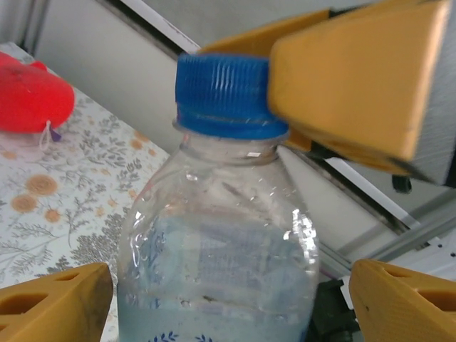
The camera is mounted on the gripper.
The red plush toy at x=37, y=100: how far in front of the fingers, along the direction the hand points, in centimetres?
34.2 centimetres

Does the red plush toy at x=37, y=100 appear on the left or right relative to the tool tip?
left

